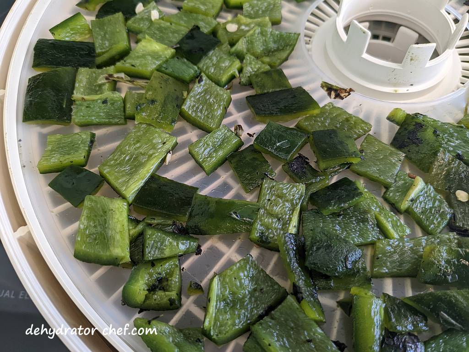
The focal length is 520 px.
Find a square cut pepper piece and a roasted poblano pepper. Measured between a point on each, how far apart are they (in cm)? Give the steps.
Square cut pepper piece: pixel (281, 104), depth ≈ 22.8 cm
Roasted poblano pepper: pixel (238, 300), depth ≈ 18.4 cm
Offset across the image ≈ 7.8 cm
Depth offset = 22.8 - 18.4 = 4.4 cm
Straight-line distance = √(offset across the image² + depth offset²) = √(7.8² + 4.4²) = 9.0 cm
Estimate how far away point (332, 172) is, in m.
0.217
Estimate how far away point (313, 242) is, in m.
0.189
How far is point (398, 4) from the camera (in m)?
0.259
